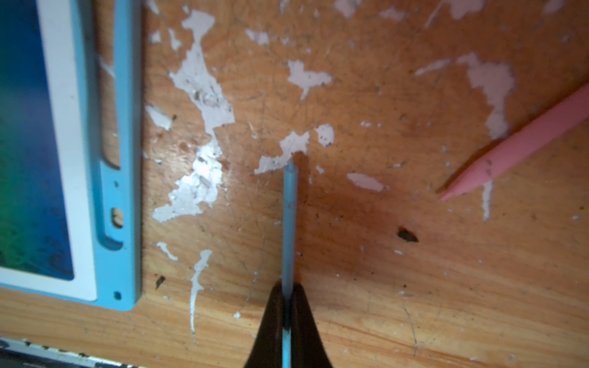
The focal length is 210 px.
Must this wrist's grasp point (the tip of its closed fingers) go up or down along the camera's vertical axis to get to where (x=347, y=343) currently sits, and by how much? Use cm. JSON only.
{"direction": "down", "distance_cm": 2.6}

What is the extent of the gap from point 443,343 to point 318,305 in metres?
0.069

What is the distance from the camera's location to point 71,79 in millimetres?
62

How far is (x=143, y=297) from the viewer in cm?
9.5

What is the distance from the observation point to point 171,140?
70 mm

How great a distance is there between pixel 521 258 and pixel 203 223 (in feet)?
0.427

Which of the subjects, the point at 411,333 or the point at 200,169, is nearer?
the point at 200,169

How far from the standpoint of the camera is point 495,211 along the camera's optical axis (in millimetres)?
78

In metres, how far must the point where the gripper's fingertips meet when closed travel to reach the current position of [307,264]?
0.021

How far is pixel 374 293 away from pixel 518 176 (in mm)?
68

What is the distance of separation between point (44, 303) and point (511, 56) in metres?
0.204

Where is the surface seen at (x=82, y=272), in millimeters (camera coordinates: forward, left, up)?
(87, 87, -36)

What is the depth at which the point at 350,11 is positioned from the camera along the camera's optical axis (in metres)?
0.057

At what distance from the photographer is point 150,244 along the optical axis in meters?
0.084

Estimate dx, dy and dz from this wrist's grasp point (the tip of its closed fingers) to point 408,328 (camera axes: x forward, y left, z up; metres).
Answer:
(0.005, -0.057, -0.017)

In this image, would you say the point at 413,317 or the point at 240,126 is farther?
the point at 413,317

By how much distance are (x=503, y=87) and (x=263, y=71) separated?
7.4 centimetres

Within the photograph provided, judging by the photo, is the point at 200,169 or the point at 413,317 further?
the point at 413,317

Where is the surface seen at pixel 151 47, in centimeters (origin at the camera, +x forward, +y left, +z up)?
(6.1, 4.0, 3.6)

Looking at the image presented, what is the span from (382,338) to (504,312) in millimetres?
56

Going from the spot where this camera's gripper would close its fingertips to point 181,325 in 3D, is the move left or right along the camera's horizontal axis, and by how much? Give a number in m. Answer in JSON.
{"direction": "left", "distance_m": 0.053}

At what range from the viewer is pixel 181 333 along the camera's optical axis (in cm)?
10.3

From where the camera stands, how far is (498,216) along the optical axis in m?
0.078

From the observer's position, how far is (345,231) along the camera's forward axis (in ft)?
0.266

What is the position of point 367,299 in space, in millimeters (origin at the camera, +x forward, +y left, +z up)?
(93, -35, -50)
